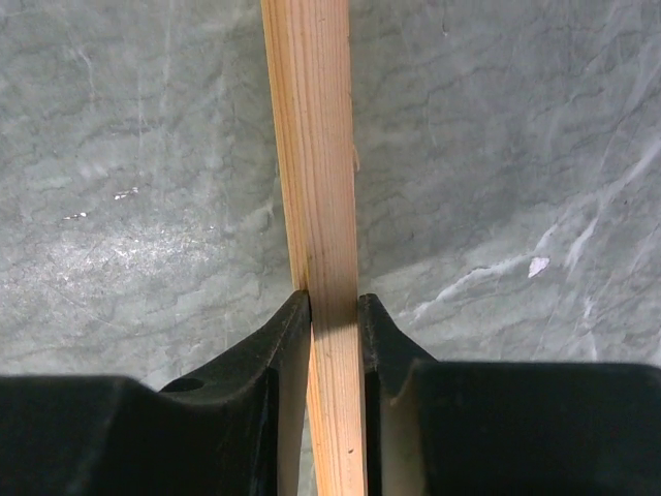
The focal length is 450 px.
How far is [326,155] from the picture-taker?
12.7 cm

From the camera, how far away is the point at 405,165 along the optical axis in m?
0.144

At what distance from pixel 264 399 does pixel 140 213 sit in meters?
0.097

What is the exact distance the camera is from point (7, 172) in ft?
0.428

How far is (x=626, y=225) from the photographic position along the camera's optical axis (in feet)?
0.548

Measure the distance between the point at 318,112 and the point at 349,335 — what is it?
7.1 cm

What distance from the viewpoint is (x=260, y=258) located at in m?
0.153

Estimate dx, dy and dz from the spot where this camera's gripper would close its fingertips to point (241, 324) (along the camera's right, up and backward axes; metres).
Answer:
(-0.035, -0.010, -0.016)

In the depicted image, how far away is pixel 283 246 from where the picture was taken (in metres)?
0.153

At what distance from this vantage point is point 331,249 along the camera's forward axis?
0.138 m

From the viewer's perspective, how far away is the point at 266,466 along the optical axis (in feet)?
0.215

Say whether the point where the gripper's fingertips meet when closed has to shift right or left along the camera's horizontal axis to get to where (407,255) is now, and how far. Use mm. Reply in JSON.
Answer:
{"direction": "right", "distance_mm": 26}

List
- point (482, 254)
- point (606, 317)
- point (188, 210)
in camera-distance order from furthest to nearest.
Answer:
1. point (606, 317)
2. point (482, 254)
3. point (188, 210)

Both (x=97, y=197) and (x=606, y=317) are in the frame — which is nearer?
(x=97, y=197)

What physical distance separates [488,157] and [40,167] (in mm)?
136

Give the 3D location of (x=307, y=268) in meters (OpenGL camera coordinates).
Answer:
(-0.007, -0.006, -0.139)

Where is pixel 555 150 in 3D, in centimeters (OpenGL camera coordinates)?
(7.7, 3.3, -14.8)

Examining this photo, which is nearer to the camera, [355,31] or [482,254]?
[355,31]

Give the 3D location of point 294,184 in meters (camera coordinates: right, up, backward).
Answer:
(-0.010, 0.018, -0.130)

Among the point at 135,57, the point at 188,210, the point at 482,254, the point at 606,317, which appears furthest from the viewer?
the point at 606,317

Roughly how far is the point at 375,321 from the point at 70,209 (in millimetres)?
98

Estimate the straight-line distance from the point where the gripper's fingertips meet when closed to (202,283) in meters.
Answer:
0.046

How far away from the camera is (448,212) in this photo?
15.4cm

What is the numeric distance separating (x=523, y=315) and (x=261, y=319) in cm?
10.6

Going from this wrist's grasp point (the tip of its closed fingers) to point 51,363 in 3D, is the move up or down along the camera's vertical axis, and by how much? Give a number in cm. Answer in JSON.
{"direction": "down", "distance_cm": 2.3}

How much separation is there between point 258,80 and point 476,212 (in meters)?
0.085

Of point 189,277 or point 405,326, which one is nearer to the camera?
point 189,277
